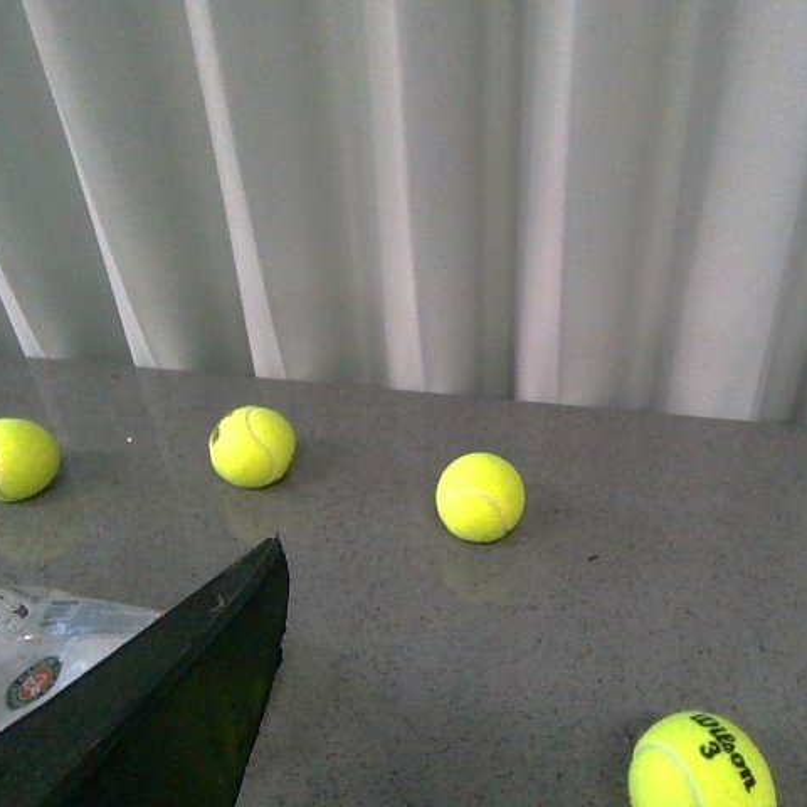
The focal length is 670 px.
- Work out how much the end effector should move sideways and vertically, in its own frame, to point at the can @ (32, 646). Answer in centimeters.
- You'd move 25.1 cm to the left and 20.8 cm down.
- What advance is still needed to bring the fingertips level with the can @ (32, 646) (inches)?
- It's 6.3 in.
